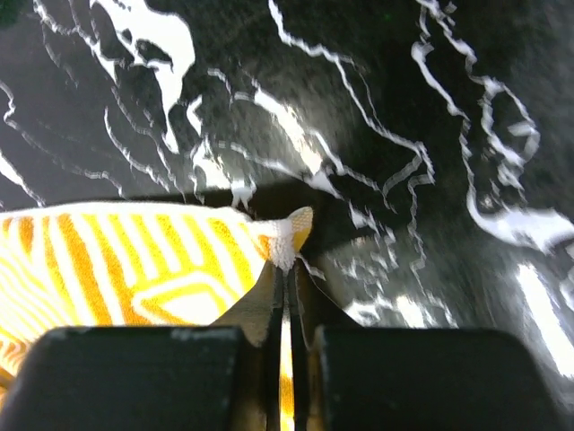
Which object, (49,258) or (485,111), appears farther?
(49,258)

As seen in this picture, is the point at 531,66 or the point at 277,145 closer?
the point at 531,66

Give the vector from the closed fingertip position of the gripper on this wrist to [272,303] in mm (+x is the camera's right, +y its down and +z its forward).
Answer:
(-3, 3, -55)

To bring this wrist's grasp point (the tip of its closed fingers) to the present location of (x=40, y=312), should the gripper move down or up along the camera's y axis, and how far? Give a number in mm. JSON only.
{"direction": "down", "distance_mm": 41}

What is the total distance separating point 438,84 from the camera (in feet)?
0.326

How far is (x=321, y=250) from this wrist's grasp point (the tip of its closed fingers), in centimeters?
1.6

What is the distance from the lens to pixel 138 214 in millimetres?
167

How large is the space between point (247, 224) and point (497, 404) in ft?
0.410

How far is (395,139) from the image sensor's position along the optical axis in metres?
0.112

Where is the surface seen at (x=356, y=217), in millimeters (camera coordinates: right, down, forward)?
(25, -1, 133)

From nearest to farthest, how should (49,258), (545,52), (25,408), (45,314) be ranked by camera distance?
(25,408) → (545,52) → (49,258) → (45,314)

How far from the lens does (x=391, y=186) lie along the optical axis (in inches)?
4.78

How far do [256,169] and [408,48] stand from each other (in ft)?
0.216

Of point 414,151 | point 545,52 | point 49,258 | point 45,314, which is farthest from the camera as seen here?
point 45,314

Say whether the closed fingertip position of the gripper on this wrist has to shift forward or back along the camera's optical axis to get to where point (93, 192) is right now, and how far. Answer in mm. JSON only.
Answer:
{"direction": "forward", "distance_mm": 23}

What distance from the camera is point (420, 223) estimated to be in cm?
12.6

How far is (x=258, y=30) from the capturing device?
0.106 metres

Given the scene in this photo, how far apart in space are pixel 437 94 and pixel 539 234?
0.059 metres

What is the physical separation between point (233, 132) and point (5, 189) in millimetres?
153

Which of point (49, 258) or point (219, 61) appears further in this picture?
point (49, 258)

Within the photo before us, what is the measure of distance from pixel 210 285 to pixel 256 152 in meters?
0.079

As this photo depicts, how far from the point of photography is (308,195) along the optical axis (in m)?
0.134

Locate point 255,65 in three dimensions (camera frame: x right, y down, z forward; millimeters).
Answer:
(-11, -49, 113)

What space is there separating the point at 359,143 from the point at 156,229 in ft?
0.346

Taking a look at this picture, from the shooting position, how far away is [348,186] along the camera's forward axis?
12.6cm

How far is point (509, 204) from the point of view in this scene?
11.2 cm

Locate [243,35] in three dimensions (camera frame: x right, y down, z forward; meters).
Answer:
(-0.015, -0.057, 0.108)
